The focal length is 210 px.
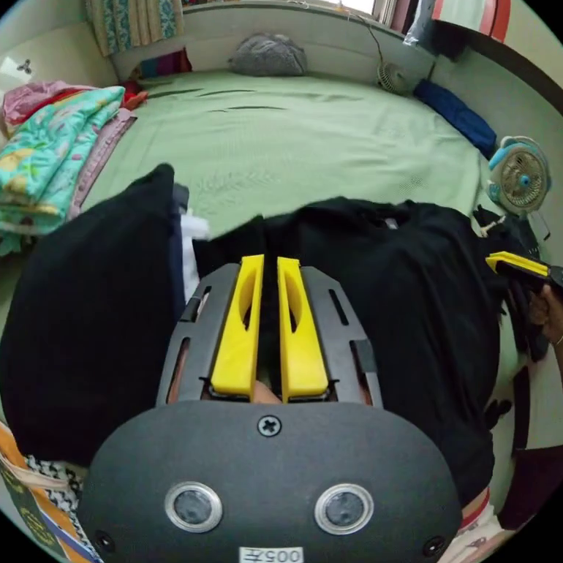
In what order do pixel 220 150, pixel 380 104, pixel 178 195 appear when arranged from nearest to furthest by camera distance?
pixel 178 195
pixel 220 150
pixel 380 104

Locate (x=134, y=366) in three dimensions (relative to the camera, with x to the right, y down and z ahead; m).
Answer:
(-0.142, 0.085, 0.159)

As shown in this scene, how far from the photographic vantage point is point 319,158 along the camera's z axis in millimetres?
397

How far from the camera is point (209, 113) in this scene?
0.475 m

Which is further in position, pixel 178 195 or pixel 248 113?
pixel 248 113

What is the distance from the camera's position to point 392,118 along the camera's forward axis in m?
0.609

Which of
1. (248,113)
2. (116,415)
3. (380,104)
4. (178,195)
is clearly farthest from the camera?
(380,104)

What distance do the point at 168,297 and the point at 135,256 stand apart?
5.7cm

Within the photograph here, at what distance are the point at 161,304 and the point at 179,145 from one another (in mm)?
439

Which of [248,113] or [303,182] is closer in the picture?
[303,182]

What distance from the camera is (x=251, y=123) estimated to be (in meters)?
0.451

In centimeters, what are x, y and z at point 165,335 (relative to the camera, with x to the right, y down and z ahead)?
(-11.3, 5.4, 17.9)

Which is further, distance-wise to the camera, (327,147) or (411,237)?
(327,147)

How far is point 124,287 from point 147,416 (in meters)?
0.176

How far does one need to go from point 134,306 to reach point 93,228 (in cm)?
11.7

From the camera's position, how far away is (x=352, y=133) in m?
0.481

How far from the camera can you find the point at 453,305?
0.288m

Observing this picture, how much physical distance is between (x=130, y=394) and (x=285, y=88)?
1.045 meters

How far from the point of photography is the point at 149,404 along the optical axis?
15.6cm

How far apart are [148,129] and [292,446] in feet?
2.508

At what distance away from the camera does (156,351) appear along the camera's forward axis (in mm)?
171

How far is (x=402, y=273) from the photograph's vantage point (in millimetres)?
286

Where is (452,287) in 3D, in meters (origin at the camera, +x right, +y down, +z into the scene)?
(0.311, 0.015, 0.298)
